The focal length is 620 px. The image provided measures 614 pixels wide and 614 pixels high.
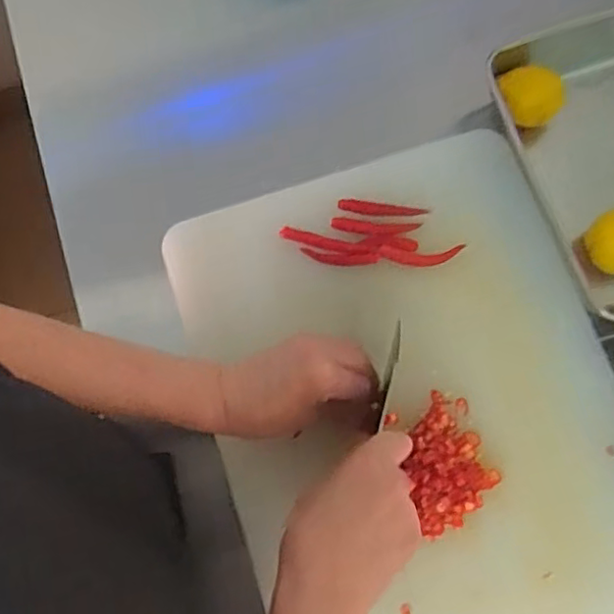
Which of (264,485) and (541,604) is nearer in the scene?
(541,604)

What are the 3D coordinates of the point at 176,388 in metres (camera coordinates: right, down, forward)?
(-0.086, 0.053, 0.408)

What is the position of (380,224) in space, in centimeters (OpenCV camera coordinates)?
(6.2, -7.0, 52.9)

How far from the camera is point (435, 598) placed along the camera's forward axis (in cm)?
47.9

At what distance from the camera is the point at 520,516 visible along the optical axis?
19.30 inches

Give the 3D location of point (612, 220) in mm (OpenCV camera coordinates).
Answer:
(242, -69, 493)

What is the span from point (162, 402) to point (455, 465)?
0.227 metres

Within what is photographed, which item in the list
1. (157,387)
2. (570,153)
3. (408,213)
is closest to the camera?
(157,387)

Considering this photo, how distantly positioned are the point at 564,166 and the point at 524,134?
4.7 cm

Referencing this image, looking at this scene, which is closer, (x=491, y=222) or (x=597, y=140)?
(x=491, y=222)

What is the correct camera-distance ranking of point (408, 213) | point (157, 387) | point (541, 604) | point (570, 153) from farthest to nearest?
point (570, 153), point (408, 213), point (541, 604), point (157, 387)

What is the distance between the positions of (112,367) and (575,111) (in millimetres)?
474

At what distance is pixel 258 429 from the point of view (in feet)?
1.401

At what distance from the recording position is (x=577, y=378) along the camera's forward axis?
501 mm

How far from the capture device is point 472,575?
479 millimetres

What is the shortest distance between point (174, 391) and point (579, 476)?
0.319 meters

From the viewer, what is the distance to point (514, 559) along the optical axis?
1.566ft

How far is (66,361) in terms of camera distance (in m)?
0.379

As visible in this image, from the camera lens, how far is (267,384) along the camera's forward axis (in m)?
0.417

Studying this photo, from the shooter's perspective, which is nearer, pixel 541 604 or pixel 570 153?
pixel 541 604

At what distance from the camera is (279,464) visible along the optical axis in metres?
0.533

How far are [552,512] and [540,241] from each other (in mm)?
212

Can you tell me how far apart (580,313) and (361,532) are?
0.266m
